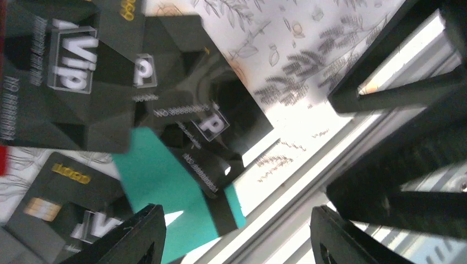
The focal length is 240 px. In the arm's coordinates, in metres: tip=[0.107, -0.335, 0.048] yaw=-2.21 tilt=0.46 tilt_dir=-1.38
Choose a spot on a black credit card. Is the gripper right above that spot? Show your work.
Black credit card: pixel (72, 47)
Spot straight below the gripper: (215, 185)
Offset right in the image ≈ -0.065 m
Offset up in the image ≈ 0.072 m
Image right, in the arm's axes = (cos(yaw), sin(yaw)) = (cos(-2.21), sin(-2.21)) = (-0.597, -0.803)
Image up, in the arm's axes = (-sin(yaw), cos(yaw)) = (0.803, -0.597)
Move = offset right × image right + offset up × image up = -0.065 × (-0.597, -0.803) + 0.072 × (0.803, -0.597) = (0.097, 0.009) m
Target = tip + move = (0.107, -0.335) + (0.097, 0.009) = (0.204, -0.326) m
Distance to move = √(0.097² + 0.009²) = 0.097 m
Lined up (within 0.02 m)? 0.097 ≥ 0.02, so no
